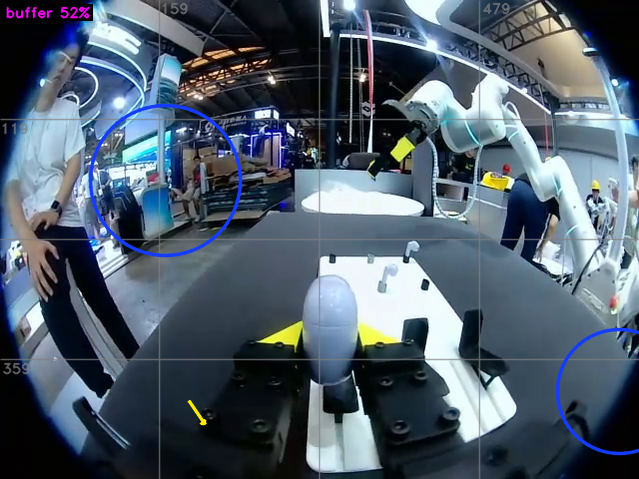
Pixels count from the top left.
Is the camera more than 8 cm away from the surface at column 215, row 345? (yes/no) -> Yes.
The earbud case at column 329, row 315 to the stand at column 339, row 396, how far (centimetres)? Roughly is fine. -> 4 cm.
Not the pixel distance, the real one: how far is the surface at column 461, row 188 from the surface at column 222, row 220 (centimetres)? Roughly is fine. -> 320 cm.
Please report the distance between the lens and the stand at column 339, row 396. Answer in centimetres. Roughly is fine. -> 8 cm.
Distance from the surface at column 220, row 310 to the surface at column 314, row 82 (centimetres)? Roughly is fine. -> 612 cm.
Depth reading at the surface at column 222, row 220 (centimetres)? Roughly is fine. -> 258 cm.
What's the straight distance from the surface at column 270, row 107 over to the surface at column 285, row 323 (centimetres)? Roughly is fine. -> 591 cm.
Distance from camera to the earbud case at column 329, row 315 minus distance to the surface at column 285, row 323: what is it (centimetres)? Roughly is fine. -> -12 cm.
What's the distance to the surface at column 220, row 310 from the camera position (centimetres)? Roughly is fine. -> 21 cm.
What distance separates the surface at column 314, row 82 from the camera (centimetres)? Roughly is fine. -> 442 cm.
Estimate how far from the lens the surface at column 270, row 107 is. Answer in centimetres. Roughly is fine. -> 455 cm.
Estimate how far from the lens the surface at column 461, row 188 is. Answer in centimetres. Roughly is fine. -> 226 cm.
